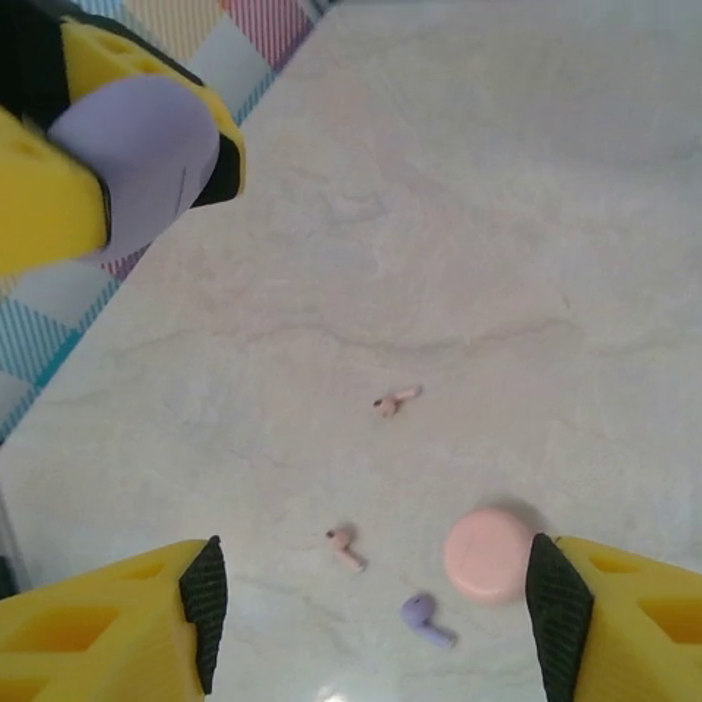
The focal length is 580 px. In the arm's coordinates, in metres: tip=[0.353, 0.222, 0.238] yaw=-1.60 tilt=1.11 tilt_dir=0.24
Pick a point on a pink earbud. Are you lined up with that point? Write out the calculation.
Pink earbud: at (338, 537)
Going straight down, the gripper lands at: (616, 671)
Error right in the picture ≈ -0.146 m
Error up in the picture ≈ 0.081 m
Picture right, in the arm's axes = (cos(yaw), sin(yaw)) = (cos(-1.60), sin(-1.60)) = (-0.029, -1.000)
Picture up, in the arm's axes = (-sin(yaw), cos(yaw)) = (1.000, -0.029)
Move = error right × picture right + error up × picture up = -0.146 × (-0.029, -1.000) + 0.081 × (1.000, -0.029) = (0.085, 0.144) m
New position = tip + move = (0.353, 0.222) + (0.085, 0.144) = (0.438, 0.366) m
Distance to move = √(0.085² + 0.144²) = 0.167 m
Lined up (within 0.02 m)? 0.167 ≥ 0.02, so no
